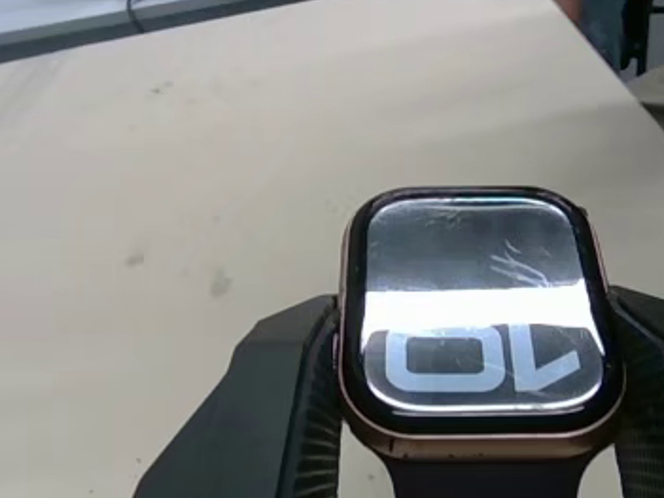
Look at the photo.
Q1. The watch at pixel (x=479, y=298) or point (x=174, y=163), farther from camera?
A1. Point (x=174, y=163).

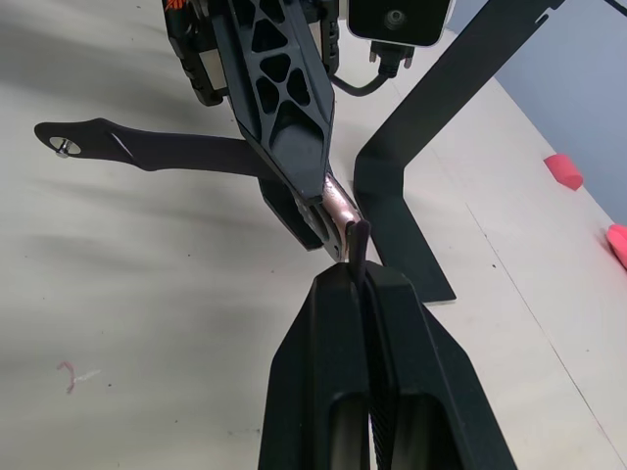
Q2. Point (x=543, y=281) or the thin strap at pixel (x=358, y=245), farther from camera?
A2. Point (x=543, y=281).

